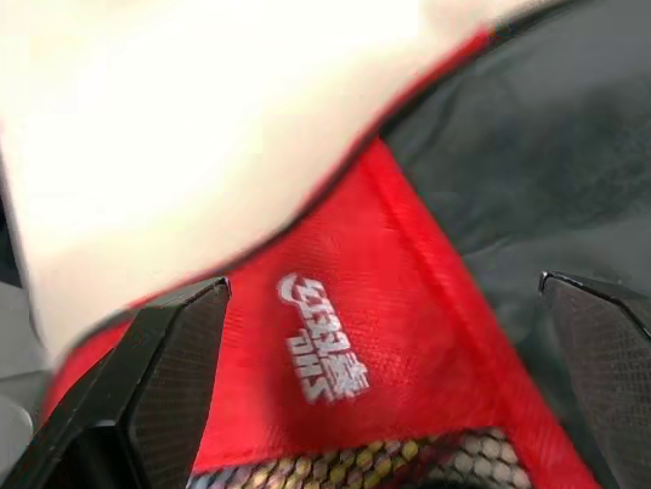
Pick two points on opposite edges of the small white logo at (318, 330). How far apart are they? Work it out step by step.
Actual size ~ 3.7 cm
Edge pixels: (301, 276), (340, 399)
Size in the image = sqrt((340 - 301)**2 + (399 - 276)**2) = 129 px
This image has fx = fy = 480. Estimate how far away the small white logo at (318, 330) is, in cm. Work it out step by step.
Distance = focal length * actual size / size in the image = 480 * 3.7 / 129 = 13.8 cm
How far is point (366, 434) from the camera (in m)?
0.119
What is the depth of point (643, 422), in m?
0.071
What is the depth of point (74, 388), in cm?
6.5
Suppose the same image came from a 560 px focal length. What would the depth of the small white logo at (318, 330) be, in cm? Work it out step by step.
Distance = focal length * actual size / size in the image = 560 * 3.7 / 129 = 16.1 cm
